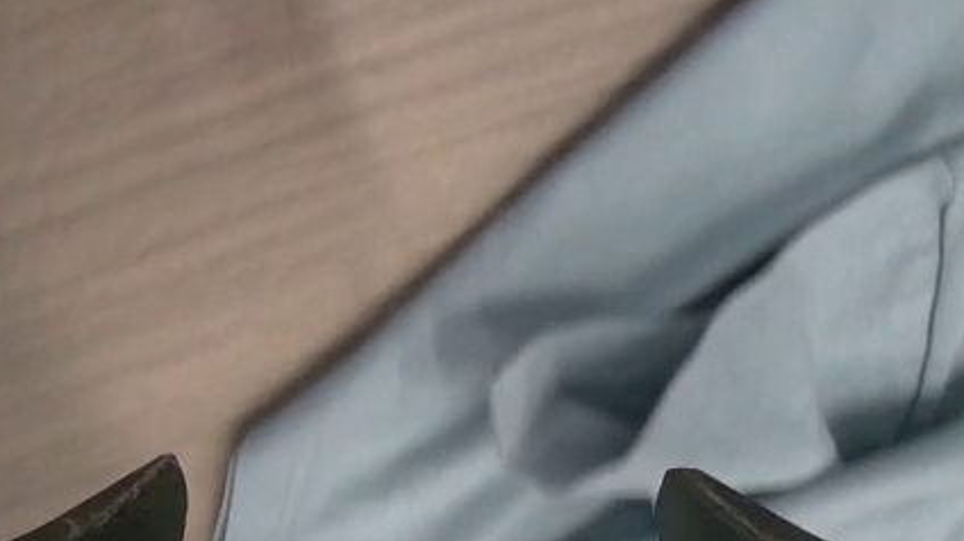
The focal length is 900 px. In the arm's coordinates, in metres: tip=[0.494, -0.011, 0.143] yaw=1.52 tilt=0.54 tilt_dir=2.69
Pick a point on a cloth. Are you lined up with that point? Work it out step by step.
Cloth: at (851, 271)
Going straight down, the gripper lands at: (335, 273)
Gap right in the image: about 0.164 m
Gap up in the image: about -0.006 m
Image right, in the arm's axes = (cos(yaw), sin(yaw)) = (cos(1.52), sin(1.52)) = (0.051, 0.999)
Image up, in the arm's axes = (-sin(yaw), cos(yaw)) = (-0.999, 0.051)
Move = gap right * image right + gap up * image up = 0.164 * (0.051, 0.999) + (-0.006) * (-0.999, 0.051) = (0.014, 0.164) m
Target = tip + move = (0.494, -0.011) + (0.014, 0.164) = (0.508, 0.153) m
Length of the move = sqrt(0.014^2 + 0.164^2) = 0.165 m
Lined up (within 0.02 m)? 0.165 >= 0.02, so no
